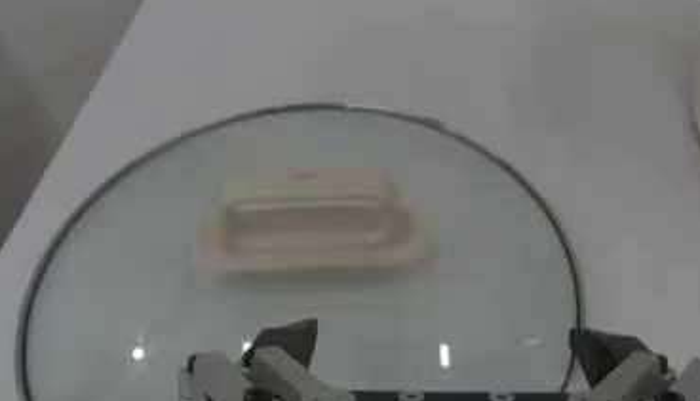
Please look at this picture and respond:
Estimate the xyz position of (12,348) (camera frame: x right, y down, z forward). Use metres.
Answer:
(-0.163, 0.072, 0.321)

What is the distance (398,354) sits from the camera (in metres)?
0.31

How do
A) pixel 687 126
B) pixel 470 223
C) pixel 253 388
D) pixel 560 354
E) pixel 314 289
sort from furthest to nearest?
1. pixel 687 126
2. pixel 470 223
3. pixel 314 289
4. pixel 560 354
5. pixel 253 388

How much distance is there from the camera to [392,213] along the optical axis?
31.3cm

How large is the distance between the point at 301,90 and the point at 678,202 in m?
0.28

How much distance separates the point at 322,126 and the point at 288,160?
0.04m

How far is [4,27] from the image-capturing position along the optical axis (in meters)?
0.70

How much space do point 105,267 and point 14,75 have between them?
49.9 cm

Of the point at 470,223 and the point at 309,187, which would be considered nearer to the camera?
the point at 309,187

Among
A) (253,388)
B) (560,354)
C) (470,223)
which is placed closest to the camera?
(253,388)

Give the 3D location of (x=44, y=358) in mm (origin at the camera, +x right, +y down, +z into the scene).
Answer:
(-142, 74, 308)

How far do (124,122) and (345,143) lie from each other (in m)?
0.16

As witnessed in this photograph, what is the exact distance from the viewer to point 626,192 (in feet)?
1.28

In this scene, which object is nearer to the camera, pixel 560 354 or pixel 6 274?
pixel 560 354

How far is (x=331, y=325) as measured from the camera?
1.044ft

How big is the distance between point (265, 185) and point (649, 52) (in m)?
0.37

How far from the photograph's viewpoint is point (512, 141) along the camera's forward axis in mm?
427

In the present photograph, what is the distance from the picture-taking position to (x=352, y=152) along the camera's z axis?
0.41 m

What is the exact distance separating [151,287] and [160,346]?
3.7 centimetres

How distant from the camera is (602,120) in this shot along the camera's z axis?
44.2 cm

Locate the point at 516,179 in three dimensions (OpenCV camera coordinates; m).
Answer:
(0.107, -0.013, 0.392)

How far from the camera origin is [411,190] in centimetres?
38.3

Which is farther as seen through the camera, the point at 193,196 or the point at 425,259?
the point at 193,196
